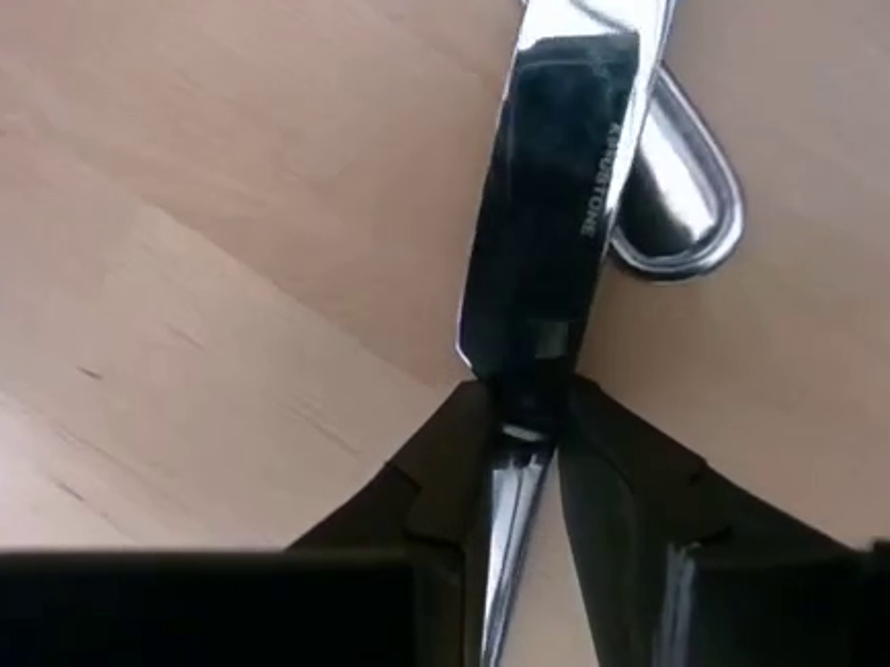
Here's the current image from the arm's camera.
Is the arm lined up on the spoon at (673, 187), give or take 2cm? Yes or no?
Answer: no
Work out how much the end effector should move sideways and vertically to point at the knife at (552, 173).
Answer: 0.2cm right / 3.8cm up
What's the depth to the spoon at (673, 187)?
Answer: 10.1cm
